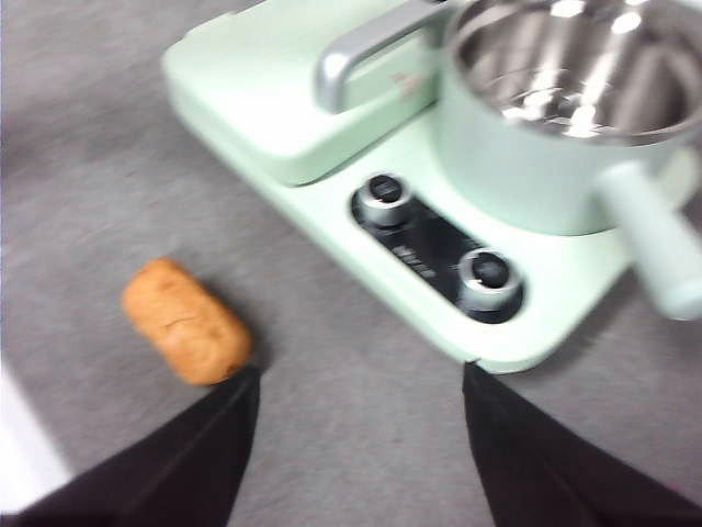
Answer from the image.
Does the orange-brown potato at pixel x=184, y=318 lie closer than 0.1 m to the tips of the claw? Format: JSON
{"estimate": false}
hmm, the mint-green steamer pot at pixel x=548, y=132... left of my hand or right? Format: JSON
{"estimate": "right"}
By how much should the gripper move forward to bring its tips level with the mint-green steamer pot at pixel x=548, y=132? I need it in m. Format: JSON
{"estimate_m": 0.167}
